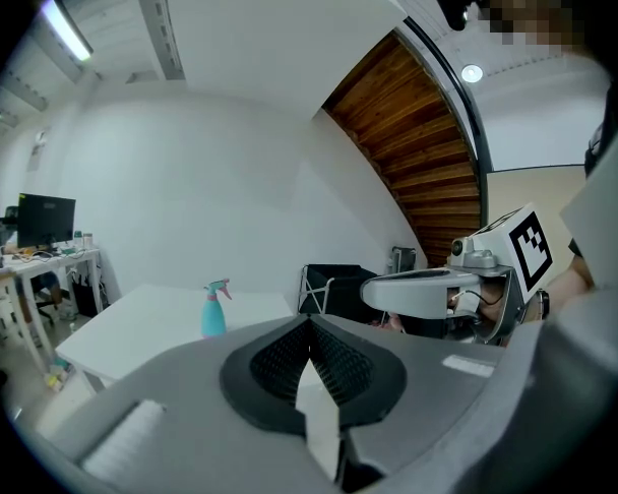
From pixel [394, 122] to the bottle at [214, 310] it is 204.4 centimetres.
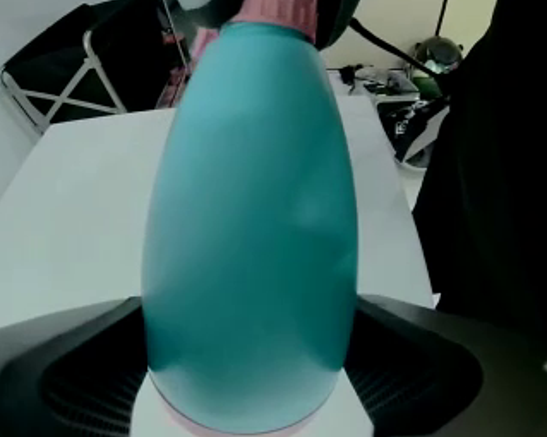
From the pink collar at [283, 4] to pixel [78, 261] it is 32.9 centimetres.
